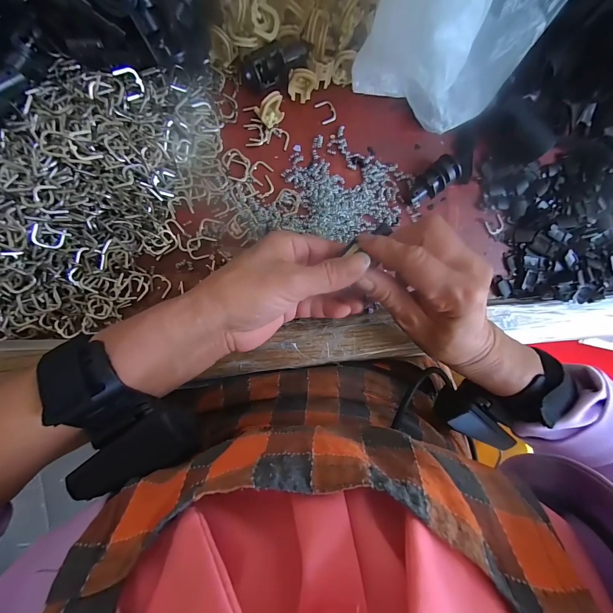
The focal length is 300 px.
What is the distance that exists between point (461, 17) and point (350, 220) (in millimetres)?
145

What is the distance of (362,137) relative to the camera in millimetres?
279

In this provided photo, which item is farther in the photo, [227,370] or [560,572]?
[227,370]

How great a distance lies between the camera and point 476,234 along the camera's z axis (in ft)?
1.00

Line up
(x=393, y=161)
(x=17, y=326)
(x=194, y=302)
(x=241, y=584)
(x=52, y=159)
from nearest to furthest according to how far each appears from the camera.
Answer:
(x=241, y=584) → (x=194, y=302) → (x=52, y=159) → (x=17, y=326) → (x=393, y=161)

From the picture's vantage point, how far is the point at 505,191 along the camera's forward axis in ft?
1.00

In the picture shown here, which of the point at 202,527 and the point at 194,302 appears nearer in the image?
the point at 202,527

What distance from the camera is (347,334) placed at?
10.80 inches

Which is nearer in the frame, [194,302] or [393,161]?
[194,302]

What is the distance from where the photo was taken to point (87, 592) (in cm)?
10.6

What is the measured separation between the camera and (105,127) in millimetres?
219

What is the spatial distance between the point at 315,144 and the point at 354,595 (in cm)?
29.9

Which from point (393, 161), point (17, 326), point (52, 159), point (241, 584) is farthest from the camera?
point (393, 161)

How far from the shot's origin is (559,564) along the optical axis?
120mm

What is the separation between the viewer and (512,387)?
208mm

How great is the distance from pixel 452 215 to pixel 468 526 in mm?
270

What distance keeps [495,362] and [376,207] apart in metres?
0.17

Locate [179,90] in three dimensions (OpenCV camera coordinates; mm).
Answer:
(-104, -177, 243)

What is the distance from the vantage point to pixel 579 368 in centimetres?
22.7

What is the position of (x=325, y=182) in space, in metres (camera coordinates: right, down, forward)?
(0.017, -0.114, 0.272)

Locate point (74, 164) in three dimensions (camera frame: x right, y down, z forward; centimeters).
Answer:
(-16.5, -10.1, 21.1)

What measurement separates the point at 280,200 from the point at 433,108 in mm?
135

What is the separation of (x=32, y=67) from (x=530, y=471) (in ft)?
1.46
